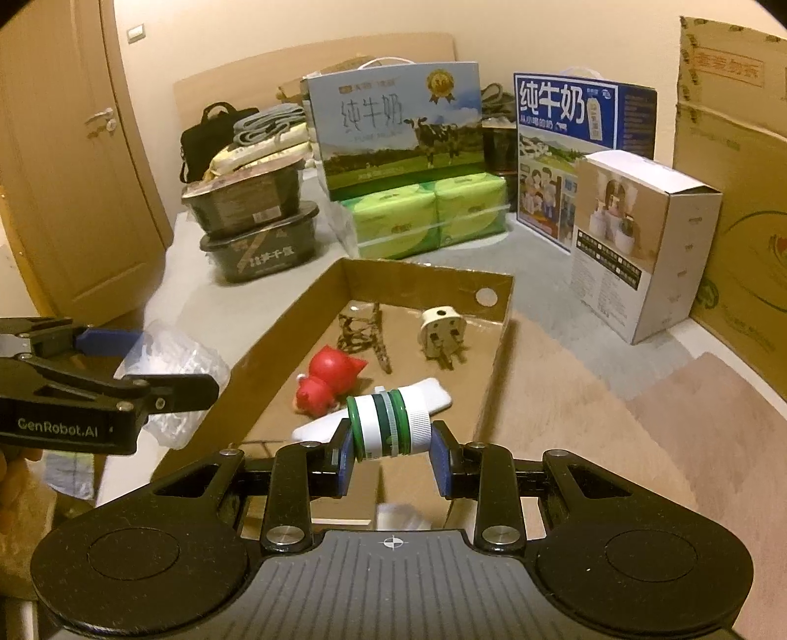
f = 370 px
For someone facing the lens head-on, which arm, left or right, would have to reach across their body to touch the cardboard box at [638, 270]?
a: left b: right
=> b
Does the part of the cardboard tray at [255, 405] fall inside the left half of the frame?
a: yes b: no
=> a
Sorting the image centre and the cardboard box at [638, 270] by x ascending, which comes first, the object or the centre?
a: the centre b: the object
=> a
